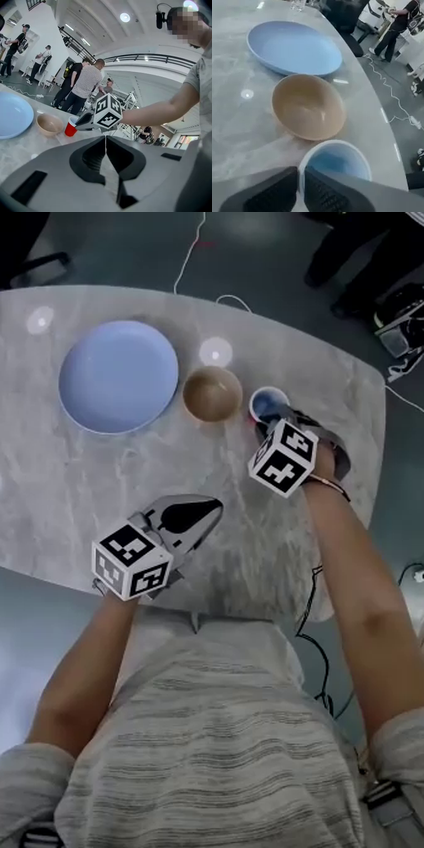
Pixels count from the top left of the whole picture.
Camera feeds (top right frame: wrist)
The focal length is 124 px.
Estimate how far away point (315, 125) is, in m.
0.220
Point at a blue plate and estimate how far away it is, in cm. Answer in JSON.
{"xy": [294, 47], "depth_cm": 34.1}
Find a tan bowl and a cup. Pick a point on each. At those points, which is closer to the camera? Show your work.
Tan bowl: at (309, 106), depth: about 23.4 cm
Cup: at (339, 160), depth: about 12.9 cm
Depths: 12.9 < 23.4
Closer: cup
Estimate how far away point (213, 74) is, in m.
0.226
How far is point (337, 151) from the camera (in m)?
0.127
